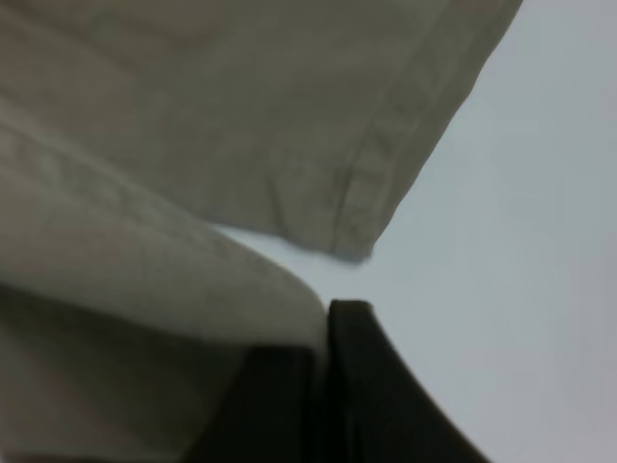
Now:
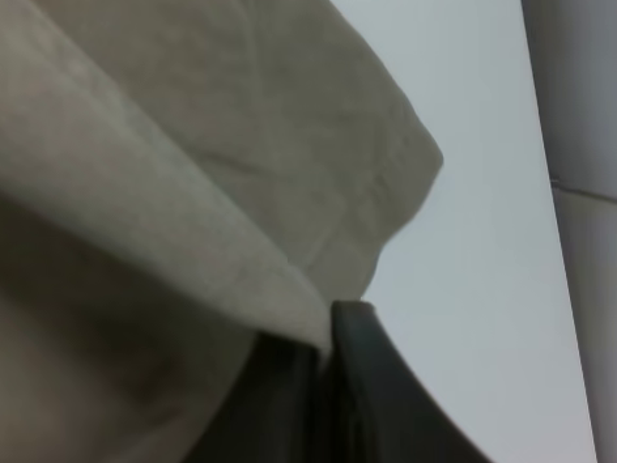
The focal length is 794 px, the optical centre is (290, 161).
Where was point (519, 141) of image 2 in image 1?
out of view
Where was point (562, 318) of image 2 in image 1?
out of view
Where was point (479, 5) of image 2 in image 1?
out of view
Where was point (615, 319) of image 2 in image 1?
out of view
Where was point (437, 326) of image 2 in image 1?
out of view
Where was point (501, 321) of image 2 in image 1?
out of view
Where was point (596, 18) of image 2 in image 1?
out of view
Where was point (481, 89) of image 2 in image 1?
out of view
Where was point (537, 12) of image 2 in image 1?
out of view
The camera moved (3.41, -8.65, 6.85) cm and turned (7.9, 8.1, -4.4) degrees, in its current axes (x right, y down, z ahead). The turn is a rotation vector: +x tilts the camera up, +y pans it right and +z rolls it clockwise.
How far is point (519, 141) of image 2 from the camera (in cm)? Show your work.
Same point in image 1: out of view, so can't triangulate
Depth by eye ~ 32.6 cm
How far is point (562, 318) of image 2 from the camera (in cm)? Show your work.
Same point in image 1: out of view, so can't triangulate
Depth by eye ~ 35.7 cm
